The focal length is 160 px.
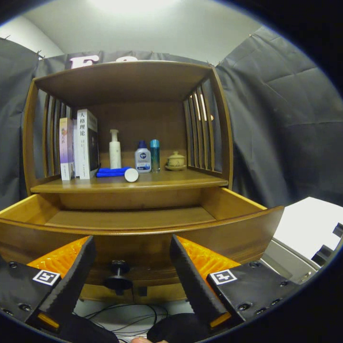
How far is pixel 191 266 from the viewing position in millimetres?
89

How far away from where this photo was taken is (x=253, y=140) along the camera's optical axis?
103.3 cm

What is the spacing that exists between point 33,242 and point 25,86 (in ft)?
4.314

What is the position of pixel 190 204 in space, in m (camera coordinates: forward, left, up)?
(0.516, -0.067, -0.124)

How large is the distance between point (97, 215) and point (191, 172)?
0.372 metres

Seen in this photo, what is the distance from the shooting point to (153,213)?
0.447 meters

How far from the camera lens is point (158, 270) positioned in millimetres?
157

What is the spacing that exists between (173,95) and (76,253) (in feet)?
2.273

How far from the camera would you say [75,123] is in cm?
45.1

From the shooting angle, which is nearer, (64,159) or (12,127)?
(64,159)

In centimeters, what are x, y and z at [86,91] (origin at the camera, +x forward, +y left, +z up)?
(43.9, 29.1, 35.3)

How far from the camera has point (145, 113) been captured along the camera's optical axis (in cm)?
67.0

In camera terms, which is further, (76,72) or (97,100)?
(97,100)

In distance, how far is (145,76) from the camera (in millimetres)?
419

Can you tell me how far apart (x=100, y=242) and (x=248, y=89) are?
150.3 centimetres

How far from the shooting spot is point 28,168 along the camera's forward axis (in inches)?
11.20
